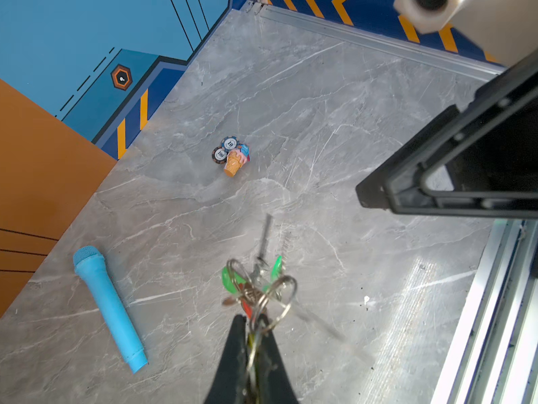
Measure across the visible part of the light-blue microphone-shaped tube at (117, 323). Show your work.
Real span ≈ 22.8 cm
Edge pixels: (81, 248), (140, 368)
Span in pixels = √((140 - 81)² + (368 - 248)²) = 134 px
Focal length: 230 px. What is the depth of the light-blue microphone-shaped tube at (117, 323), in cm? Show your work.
Distance from the camera = focal length × real span / span in pixels = 230 × 22.8 / 134 = 39.1 cm
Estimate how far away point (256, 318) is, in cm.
8.7
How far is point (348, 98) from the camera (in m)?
0.485
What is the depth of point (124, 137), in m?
0.527
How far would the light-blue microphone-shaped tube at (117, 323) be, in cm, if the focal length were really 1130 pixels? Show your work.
Distance from the camera = focal length × real span / span in pixels = 1130 × 22.8 / 134 = 192.3 cm
